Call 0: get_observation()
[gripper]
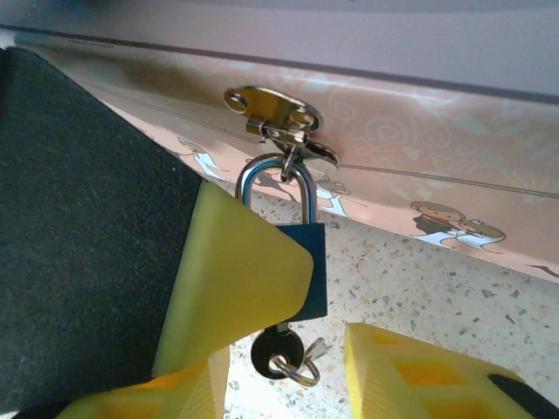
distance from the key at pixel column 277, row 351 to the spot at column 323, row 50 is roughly 71 mm
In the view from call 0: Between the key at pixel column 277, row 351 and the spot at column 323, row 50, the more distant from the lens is the key at pixel column 277, row 351.
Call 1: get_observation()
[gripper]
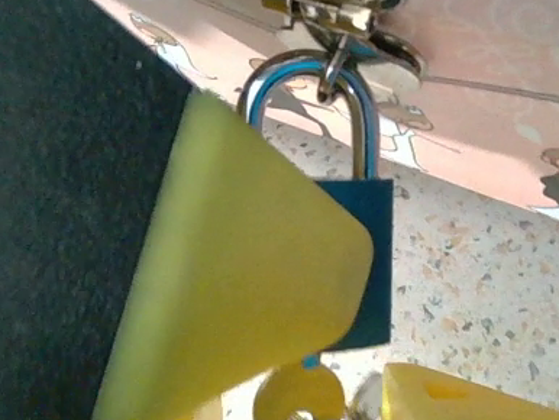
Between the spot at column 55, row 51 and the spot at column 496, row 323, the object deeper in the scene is the spot at column 496, row 323.
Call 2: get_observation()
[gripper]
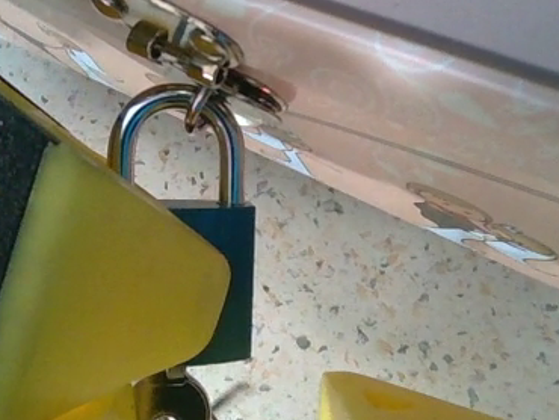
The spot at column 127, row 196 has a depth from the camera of 66 mm.
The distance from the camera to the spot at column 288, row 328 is 161 mm.
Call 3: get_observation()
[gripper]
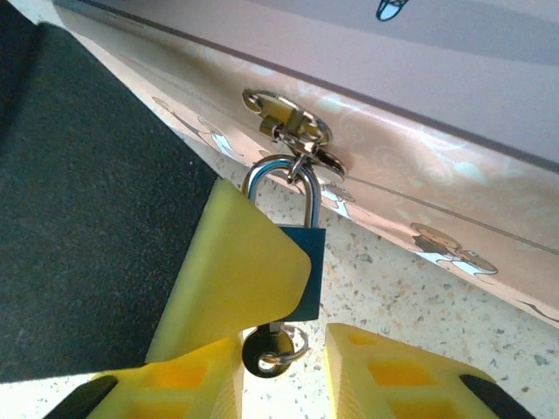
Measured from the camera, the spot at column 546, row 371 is 121 mm away.
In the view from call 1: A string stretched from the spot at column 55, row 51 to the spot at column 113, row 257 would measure 18 mm.
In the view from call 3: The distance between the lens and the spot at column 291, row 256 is 78 mm.
